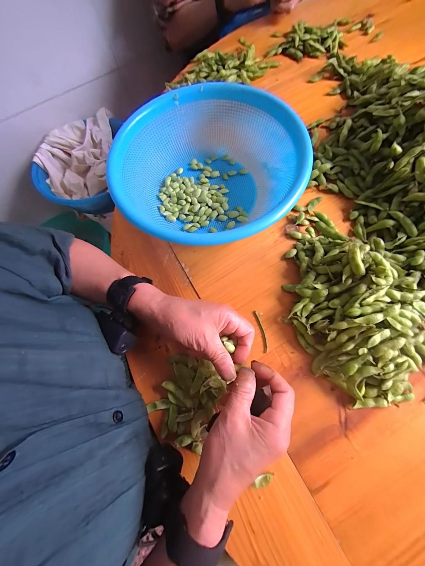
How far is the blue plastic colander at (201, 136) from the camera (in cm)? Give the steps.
Edge pixels: (106, 163), (313, 163)
Real size: about 32.6 cm
Size in pixels = 313 - 106 = 207 px
Focal length: about 220 px
Depth = focal length * real size / size in pixels = 220 * 32.6 / 207 = 34.6 cm
